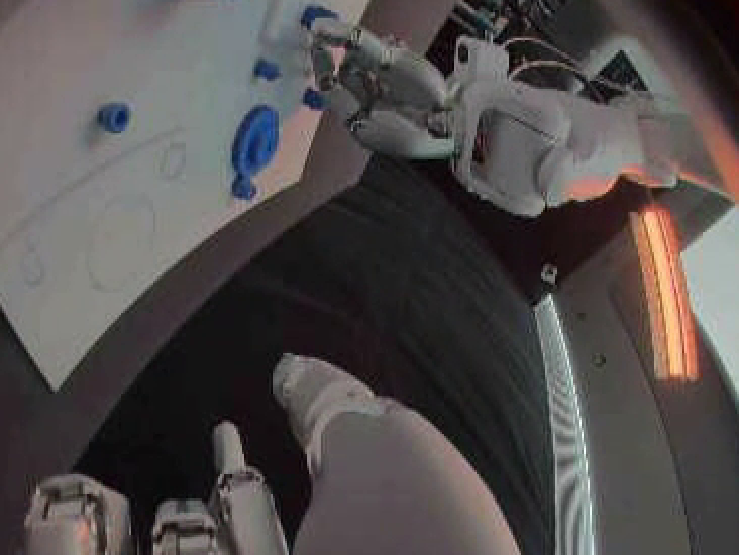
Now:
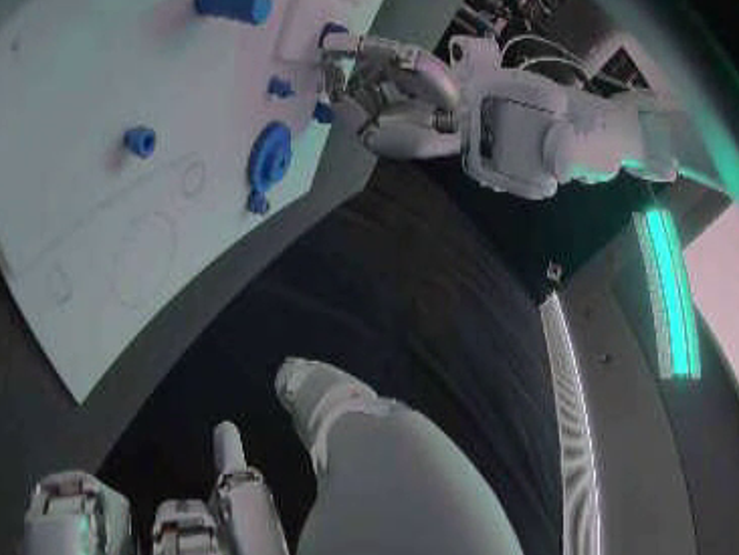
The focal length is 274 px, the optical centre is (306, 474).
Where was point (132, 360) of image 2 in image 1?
[111, 346]
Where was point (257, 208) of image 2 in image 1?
[243, 194]
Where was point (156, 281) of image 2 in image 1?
[135, 265]
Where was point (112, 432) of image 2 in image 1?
[91, 421]
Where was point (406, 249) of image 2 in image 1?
[401, 246]
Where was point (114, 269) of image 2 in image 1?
[89, 250]
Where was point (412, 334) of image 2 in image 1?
[406, 331]
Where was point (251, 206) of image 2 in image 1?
[236, 191]
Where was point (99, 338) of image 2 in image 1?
[75, 321]
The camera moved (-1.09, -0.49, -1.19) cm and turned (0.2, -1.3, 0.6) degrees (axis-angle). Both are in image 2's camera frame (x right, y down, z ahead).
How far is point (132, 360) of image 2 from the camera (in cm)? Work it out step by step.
In image 1: (111, 346)
Lens distortion: too large to triangulate
Depth ≈ 22.8 cm
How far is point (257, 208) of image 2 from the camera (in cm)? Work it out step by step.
In image 1: (243, 194)
Lens distortion: too large to triangulate
Depth ≈ 23.4 cm
